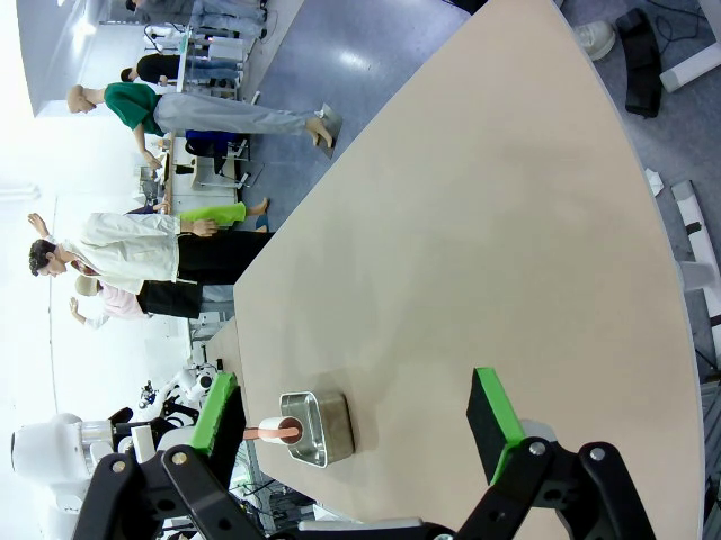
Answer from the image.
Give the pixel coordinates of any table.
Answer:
<473, 225>
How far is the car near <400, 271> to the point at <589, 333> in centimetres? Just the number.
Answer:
not visible
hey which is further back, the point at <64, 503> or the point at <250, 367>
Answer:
point at <250, 367>
